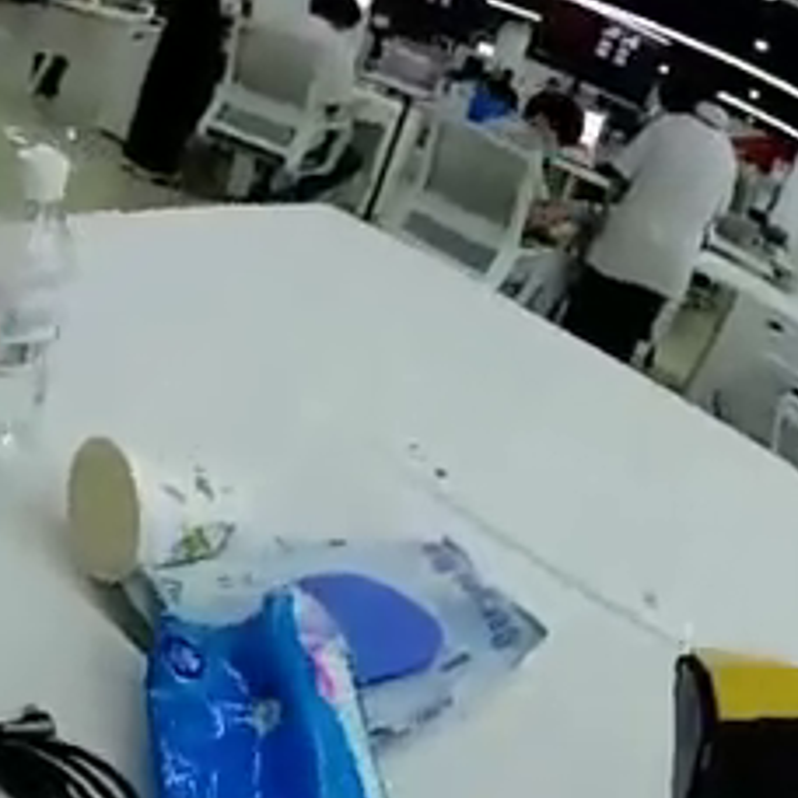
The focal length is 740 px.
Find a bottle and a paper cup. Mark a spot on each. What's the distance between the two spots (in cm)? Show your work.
Bottle: at (19, 257), depth ≈ 36.9 cm
Paper cup: at (141, 516), depth ≈ 33.1 cm
Difference across the image ≈ 14.6 cm
Depth difference = 36.9 − 33.1 = 3.8 cm
Straight-line distance = √(difference across the image² + depth difference²) = √(14.6² + 3.8²) = 15.1 cm
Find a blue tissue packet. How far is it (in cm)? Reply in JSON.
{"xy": [267, 782], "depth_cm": 24.7}
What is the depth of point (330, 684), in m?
0.275
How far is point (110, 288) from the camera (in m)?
0.680
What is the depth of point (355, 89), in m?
3.234
